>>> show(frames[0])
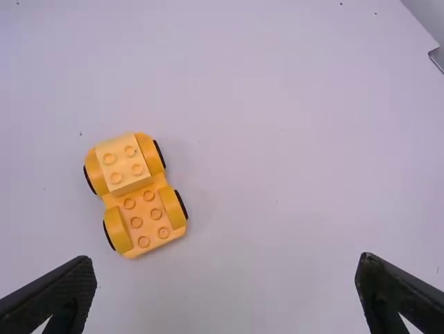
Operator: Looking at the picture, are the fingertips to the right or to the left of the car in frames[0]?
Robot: Right
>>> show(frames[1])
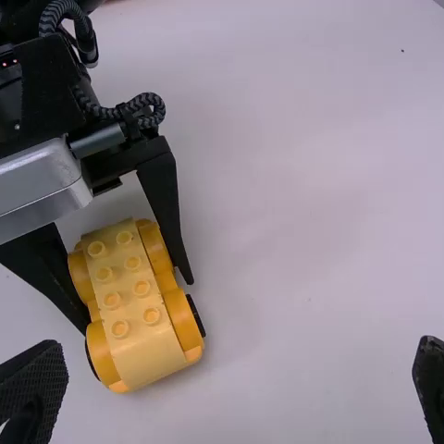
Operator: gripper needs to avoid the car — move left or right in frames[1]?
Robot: Right
